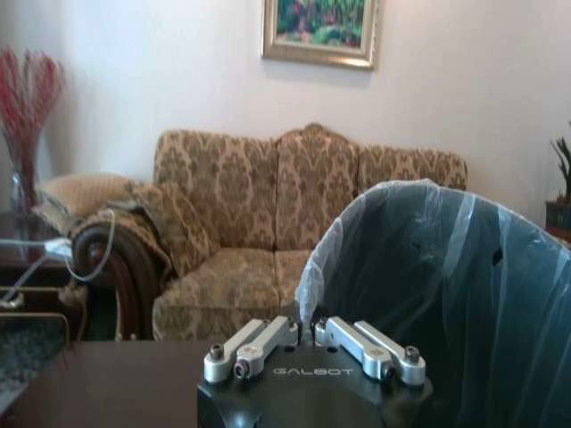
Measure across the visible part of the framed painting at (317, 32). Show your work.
True span ≈ 79.4 cm
Edge pixels: (262, 31), (375, 34)
Span in the image = sqrt((375 - 262)^2 + (34 - 31)^2) = 113 px
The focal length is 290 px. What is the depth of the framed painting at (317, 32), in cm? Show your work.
Depth = focal length * true span / span in the image = 290 * 79.4 / 113 = 203.8 cm
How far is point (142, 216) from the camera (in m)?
1.327
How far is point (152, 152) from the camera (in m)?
2.005
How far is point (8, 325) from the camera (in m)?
1.265
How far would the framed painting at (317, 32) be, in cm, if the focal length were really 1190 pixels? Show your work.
Depth = focal length * true span / span in the image = 1190 * 79.4 / 113 = 836.2 cm
